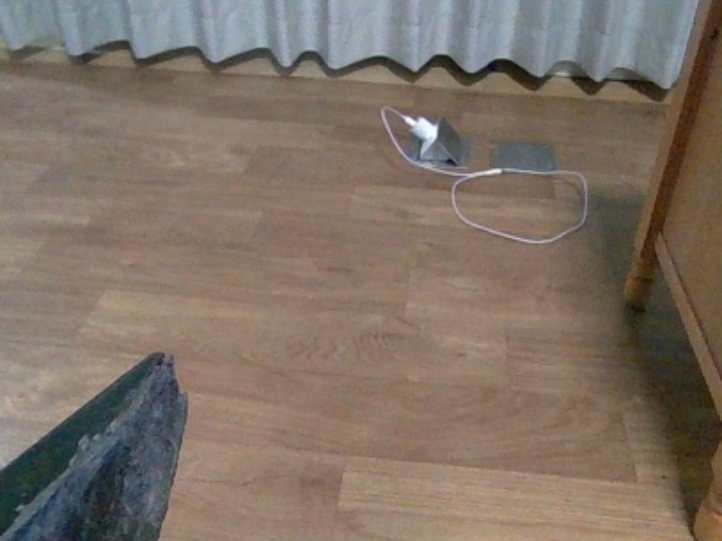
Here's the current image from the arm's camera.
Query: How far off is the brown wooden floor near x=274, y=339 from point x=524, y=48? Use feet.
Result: 3.5 feet.
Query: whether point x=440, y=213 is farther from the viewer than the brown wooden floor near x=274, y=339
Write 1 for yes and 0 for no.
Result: 1
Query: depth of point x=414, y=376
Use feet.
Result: 2.9 feet.
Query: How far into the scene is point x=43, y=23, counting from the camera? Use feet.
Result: 5.6 feet.
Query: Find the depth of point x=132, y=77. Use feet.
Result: 5.7 feet.
